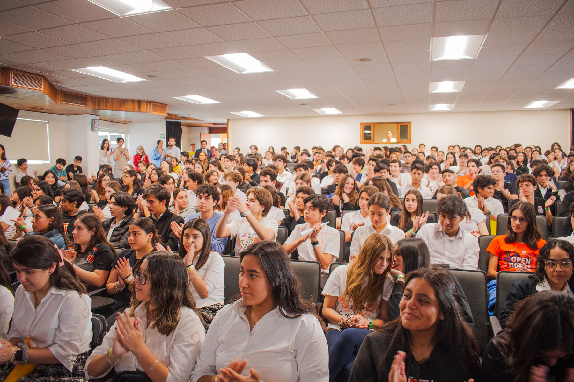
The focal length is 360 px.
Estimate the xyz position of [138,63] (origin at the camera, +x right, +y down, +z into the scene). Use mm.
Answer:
(-2366, -2040, 5746)

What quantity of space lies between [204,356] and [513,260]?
2444 mm

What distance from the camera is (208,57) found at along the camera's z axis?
5.42 m

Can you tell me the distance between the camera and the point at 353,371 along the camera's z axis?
146 centimetres

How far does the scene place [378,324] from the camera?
2.01 metres

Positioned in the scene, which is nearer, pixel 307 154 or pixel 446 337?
pixel 446 337

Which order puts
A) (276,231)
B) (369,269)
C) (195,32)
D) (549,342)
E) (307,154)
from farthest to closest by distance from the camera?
(307,154), (195,32), (276,231), (369,269), (549,342)

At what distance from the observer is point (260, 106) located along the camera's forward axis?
10750 millimetres

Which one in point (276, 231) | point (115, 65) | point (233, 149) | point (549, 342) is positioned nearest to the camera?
point (549, 342)

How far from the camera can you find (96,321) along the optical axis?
206cm

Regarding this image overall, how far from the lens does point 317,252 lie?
291cm

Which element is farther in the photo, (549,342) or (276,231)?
(276,231)

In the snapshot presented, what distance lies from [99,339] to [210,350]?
0.89m

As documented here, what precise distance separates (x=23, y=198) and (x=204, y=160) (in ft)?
17.9

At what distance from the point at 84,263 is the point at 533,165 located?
294 inches

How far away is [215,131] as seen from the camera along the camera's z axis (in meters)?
18.0

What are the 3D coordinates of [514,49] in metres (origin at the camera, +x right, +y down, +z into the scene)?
(3.10, -1.92, 4.89)

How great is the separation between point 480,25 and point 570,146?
9961 millimetres

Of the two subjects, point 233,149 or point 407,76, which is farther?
point 233,149

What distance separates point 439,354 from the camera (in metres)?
1.38

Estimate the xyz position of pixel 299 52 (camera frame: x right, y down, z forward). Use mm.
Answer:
(182, -1962, 5082)

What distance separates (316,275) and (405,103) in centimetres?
883

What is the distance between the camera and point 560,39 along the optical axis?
4492 millimetres
